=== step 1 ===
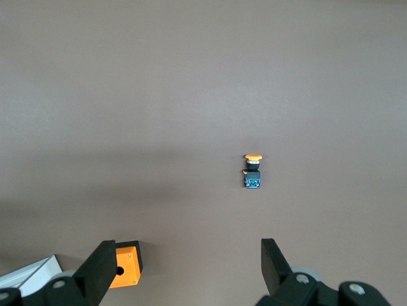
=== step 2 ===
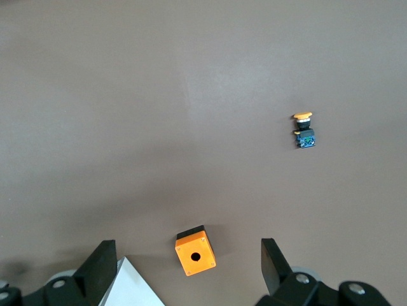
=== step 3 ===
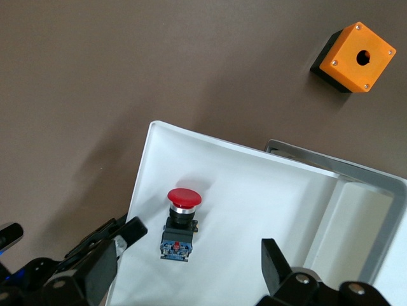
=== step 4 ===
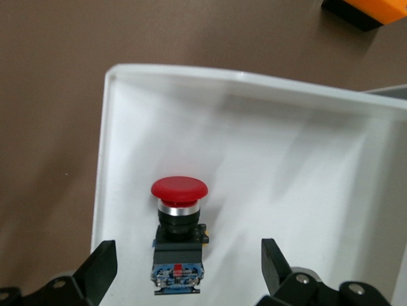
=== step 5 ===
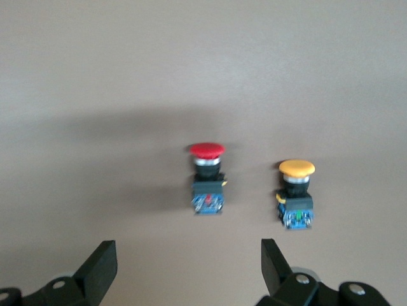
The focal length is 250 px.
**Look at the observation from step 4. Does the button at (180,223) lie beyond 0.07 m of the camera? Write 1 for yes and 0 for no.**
1

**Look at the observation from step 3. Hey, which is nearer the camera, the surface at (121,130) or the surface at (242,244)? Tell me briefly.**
the surface at (242,244)

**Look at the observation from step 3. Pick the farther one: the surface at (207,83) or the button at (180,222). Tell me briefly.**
The surface at (207,83) is the farther one.

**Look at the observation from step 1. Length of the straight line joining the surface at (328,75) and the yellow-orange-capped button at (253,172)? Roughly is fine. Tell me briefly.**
Looks like 0.29 m.

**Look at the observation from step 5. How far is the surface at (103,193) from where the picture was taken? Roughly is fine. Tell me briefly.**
0.30 m from the camera.

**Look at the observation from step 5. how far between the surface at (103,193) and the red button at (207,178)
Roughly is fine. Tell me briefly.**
Somewhere around 0.13 m.

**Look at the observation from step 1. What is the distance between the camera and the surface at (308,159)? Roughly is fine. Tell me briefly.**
Estimated at 0.60 m.

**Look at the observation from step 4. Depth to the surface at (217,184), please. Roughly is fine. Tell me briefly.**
Close to 0.19 m.

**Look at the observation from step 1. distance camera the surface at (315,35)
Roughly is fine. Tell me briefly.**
Depth: 0.56 m.

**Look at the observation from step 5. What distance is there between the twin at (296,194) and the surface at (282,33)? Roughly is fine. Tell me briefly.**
0.18 m

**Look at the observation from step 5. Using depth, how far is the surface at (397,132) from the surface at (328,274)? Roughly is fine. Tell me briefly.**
The distance is about 0.21 m.

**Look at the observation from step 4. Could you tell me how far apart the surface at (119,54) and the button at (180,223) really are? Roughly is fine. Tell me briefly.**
roughly 0.24 m

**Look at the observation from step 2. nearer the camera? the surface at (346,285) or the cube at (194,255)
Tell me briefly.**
That's the surface at (346,285).

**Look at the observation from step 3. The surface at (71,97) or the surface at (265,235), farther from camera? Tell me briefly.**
The surface at (71,97) is farther.

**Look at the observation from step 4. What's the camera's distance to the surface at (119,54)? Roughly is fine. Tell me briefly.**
The camera is 0.30 m from the surface at (119,54).

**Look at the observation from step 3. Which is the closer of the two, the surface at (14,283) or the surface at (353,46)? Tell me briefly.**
The surface at (14,283) is nearer the lens.

